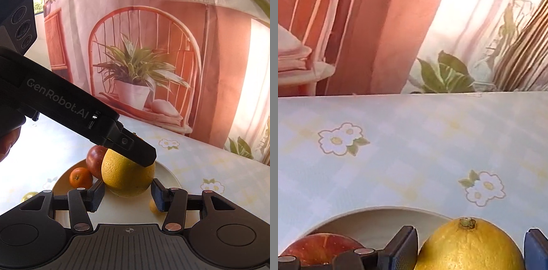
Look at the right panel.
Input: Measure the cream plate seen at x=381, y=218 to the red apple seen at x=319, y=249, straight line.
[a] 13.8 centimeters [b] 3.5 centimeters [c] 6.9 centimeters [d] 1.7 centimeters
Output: [c] 6.9 centimeters
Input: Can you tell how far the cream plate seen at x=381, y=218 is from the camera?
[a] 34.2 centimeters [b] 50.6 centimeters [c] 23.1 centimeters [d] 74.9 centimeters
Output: [c] 23.1 centimeters
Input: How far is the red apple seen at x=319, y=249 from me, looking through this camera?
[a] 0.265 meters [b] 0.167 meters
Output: [b] 0.167 meters
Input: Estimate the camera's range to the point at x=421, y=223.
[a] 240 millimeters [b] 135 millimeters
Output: [a] 240 millimeters
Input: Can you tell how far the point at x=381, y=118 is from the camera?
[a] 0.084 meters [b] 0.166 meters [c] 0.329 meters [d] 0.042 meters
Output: [c] 0.329 meters
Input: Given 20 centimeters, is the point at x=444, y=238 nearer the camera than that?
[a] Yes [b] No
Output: [a] Yes
